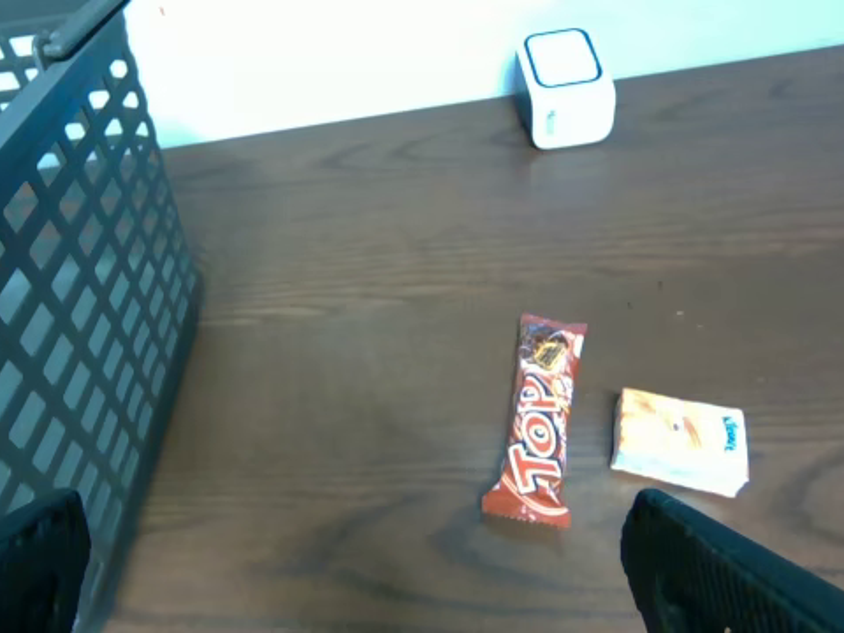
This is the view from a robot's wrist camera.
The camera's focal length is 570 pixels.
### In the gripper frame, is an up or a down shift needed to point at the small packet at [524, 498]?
Down

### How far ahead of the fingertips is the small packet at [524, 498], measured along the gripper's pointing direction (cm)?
20.5 cm

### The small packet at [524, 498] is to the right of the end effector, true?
Yes

